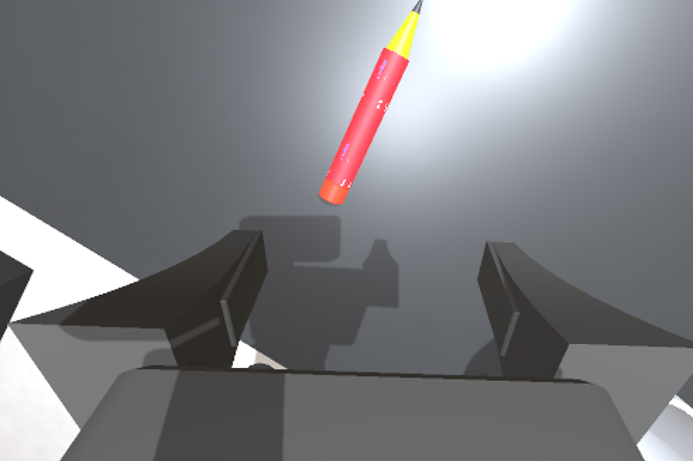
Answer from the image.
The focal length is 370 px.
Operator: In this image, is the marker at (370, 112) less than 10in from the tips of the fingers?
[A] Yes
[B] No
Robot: A
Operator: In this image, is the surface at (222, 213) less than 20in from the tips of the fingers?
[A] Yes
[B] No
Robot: A
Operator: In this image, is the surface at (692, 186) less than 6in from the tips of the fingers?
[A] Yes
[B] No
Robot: B
